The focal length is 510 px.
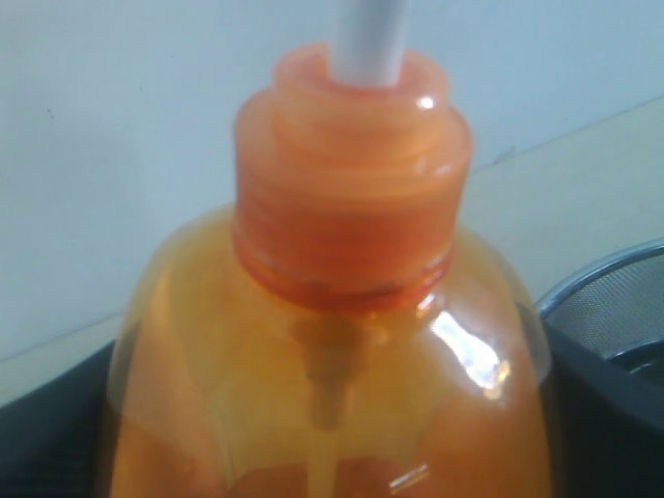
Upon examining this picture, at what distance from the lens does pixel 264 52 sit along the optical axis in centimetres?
35.0

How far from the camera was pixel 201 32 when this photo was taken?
0.331 metres

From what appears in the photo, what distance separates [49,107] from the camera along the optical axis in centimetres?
33.4

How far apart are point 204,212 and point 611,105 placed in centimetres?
36.5

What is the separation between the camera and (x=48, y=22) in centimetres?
30.6

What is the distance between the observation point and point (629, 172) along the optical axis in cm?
40.6

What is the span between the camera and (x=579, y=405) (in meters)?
0.090

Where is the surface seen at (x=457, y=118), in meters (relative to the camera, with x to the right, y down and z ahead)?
(0.105, -0.089, 0.423)

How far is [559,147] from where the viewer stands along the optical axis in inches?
17.93

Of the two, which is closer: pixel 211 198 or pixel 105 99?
pixel 105 99

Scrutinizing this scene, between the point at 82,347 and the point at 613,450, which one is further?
the point at 82,347

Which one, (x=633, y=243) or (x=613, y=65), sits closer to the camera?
(x=633, y=243)

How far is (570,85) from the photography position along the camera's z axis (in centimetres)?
43.1

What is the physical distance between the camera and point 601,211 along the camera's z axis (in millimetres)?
381

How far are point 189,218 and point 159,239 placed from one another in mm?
30

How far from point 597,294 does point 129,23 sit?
301 mm

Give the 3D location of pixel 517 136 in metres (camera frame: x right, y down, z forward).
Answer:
(0.163, -0.078, 0.448)

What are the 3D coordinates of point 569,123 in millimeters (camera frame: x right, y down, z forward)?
(211, -90, 455)

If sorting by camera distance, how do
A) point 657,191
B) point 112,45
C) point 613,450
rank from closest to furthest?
point 613,450 → point 112,45 → point 657,191

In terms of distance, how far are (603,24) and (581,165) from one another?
11.1 cm

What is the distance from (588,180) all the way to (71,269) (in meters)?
0.419

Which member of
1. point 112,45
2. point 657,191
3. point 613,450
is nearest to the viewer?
point 613,450

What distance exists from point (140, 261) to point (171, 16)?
197mm
